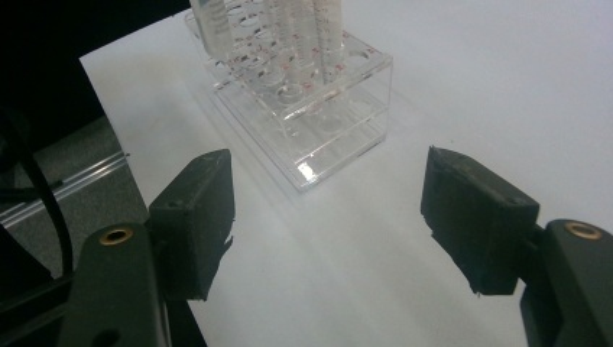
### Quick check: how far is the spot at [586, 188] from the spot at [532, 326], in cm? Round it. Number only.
18

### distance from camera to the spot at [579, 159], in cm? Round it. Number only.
21

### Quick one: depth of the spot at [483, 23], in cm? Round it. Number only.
31

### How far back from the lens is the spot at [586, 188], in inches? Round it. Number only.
8

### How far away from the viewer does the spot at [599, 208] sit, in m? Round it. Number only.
0.19

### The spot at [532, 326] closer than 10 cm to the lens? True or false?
true

